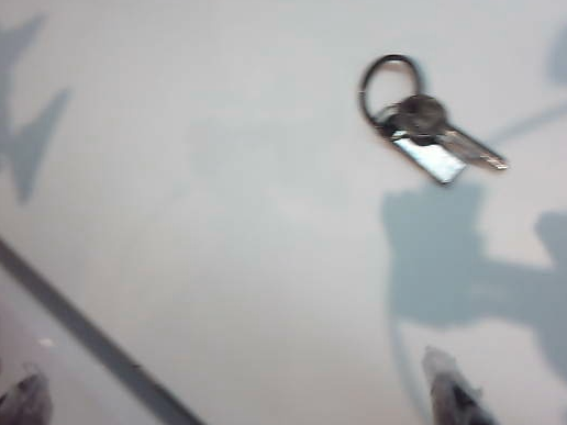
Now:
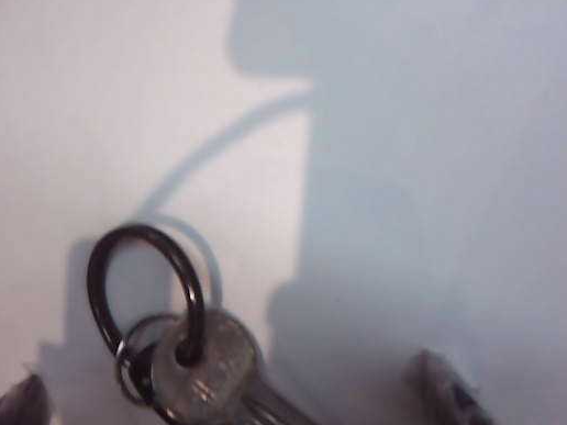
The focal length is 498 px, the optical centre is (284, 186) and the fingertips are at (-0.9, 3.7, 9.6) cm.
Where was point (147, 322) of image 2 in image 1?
[390, 107]
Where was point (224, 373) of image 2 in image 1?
[428, 118]
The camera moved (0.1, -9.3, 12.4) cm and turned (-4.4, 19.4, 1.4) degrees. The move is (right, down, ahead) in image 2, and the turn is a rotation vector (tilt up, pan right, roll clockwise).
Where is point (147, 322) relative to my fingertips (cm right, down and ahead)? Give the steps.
Same point in image 1: (390, 107)
Lens distortion: small
Corrected for the turn = (390, 107) rotated by (4.4, -19.4, -1.4) degrees = (217, 68)
Shift in y = 68 - 322 = -254 px
Pixels from centre = 68 - 186 = -118 px
Depth = (focal length * move down - pixels from centre * move ahead) / shift = (498 * (-9.3) - (-118) * 12.4) / (-254) = (-4631.4 - (-1463.2)) / (-254) = -3168.2 / (-254) = 12.5 cm
Right of the camera = (x - centre x) * depth / focal length = (147 - 284) * 12.5 / 498 = -3.4 cm
Down from the camera = (y - centre y) * depth / focal length = (322 - 186) * 12.5 / 498 = 3.4 cm
Offset = (right, down, depth) - fingertips = (-3.4, 3.4, 12.5) - (-0.9, 3.7, 9.6) = (-2.5, -0.3, 2.9) cm
Is that point where the fingertips would close? no
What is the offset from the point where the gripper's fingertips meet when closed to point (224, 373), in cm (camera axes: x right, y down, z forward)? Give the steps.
Same point in image 1: (428, 118)
Lens distortion: small
Corrected for the turn = (428, 118) rotated by (4.4, -19.4, -1.4) degrees = (254, 80)
Shift in y = 80 - 373 = -293 px
Pixels from centre = 80 - 186 = -106 px
Depth = (focal length * move down - pixels from centre * move ahead) / shift = (498 * (-9.3) - (-106) * 12.4) / (-293) = (-4631.4 - (-1314.4)) / (-293) = -3317 / (-293) = 11.3 cm
Right of the camera = (x - centre x) * depth / focal length = (224 - 284) * 11.3 / 498 = -1.4 cm
Down from the camera = (y - centre y) * depth / focal length = (373 - 186) * 11.3 / 498 = 4.2 cm
Offset = (right, down, depth) - fingertips = (-1.4, 4.2, 11.3) - (-0.9, 3.7, 9.6) = (-0.5, 0.5, 1.7) cm
Is that point where the fingertips would close? maybe
